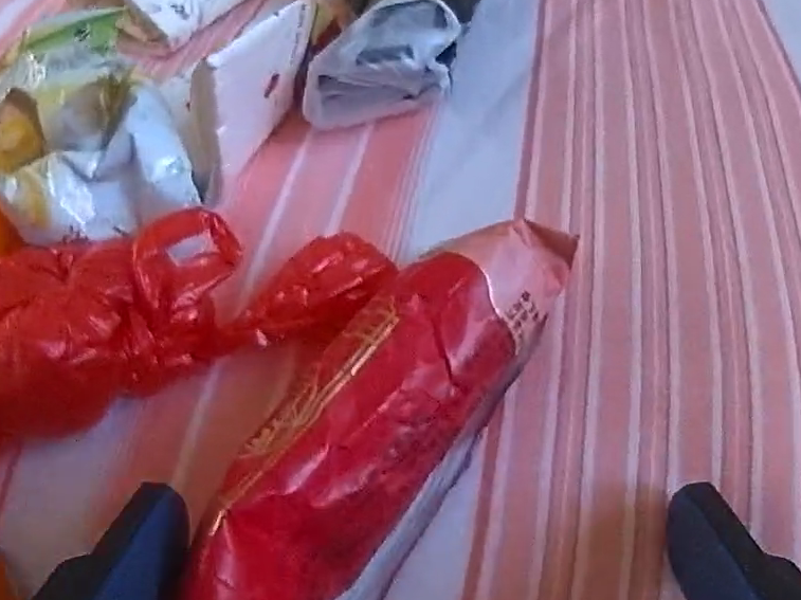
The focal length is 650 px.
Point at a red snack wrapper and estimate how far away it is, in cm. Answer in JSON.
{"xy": [337, 485], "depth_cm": 10.3}
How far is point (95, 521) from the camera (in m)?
0.12
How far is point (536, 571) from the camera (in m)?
0.11
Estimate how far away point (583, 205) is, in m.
0.15
